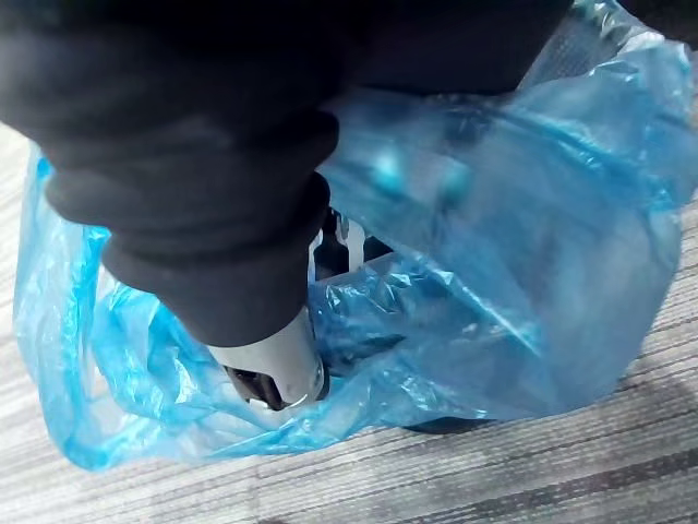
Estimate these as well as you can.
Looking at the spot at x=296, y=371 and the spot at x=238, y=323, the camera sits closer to the spot at x=238, y=323.
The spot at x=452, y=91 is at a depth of 10cm.
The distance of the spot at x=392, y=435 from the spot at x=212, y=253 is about 32cm.
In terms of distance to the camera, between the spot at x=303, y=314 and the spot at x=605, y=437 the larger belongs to the spot at x=605, y=437.
